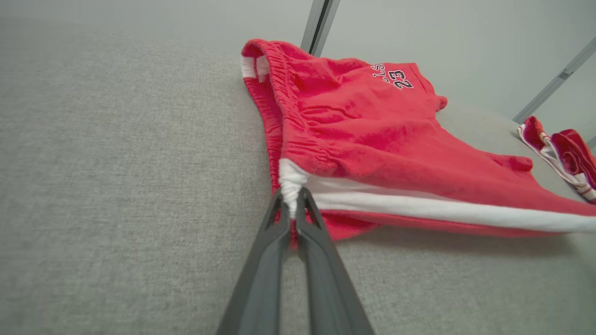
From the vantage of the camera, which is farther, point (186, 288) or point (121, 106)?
point (121, 106)

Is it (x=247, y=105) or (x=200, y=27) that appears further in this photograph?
(x=200, y=27)

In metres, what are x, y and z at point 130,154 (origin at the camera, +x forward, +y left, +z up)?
(0.134, 0.100, 0.013)

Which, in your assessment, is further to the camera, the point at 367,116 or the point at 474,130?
the point at 474,130

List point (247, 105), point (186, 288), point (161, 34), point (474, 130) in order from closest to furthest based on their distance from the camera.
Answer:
1. point (186, 288)
2. point (247, 105)
3. point (474, 130)
4. point (161, 34)

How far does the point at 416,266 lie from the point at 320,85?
0.176m

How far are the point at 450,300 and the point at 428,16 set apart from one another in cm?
78.7

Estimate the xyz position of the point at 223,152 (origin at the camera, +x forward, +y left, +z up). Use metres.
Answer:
(0.154, 0.050, 0.016)

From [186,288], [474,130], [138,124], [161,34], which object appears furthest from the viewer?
[161,34]

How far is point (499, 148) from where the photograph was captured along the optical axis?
0.318 m

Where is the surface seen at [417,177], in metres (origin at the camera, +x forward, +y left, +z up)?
(0.124, -0.065, -0.001)

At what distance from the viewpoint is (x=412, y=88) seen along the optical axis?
320mm

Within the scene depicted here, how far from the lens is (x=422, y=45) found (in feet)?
2.285

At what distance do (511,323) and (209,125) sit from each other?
0.241 metres

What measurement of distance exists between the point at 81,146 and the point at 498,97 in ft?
4.129

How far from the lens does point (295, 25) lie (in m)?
0.605

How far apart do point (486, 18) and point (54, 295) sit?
1.030m

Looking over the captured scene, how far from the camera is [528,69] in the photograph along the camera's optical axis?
819 mm

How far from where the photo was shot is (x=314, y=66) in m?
0.218

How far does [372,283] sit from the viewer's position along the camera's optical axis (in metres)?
0.125

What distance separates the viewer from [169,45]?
0.866 ft

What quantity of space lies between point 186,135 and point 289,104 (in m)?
0.074

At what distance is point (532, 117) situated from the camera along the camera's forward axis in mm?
382
